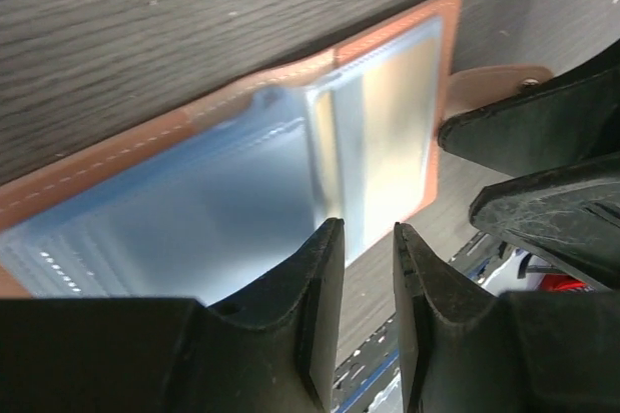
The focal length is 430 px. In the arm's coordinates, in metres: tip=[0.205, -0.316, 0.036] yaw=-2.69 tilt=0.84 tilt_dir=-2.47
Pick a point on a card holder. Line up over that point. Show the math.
Card holder: pixel (183, 227)
Going straight down, the gripper lands at: (333, 205)
Error right in the picture ≈ -0.051 m
Error up in the picture ≈ 0.028 m (as if seen from straight overhead; perspective puts the point's pixel below the landing spot)
Picture right, in the arm's axes = (cos(yaw), sin(yaw)) = (cos(-2.69), sin(-2.69)) = (-0.900, -0.436)
Picture up, in the arm's axes = (-sin(yaw), cos(yaw)) = (0.436, -0.900)
Move = error right * picture right + error up * picture up = -0.051 * (-0.900, -0.436) + 0.028 * (0.436, -0.900) = (0.058, -0.003) m
Goal = tip + move = (0.205, -0.316) + (0.058, -0.003) = (0.263, -0.319) m
Distance to move = sqrt(0.058^2 + (-0.003)^2) = 0.058 m
Lined up to begin with (within 0.02 m)? 0.058 >= 0.02, so no
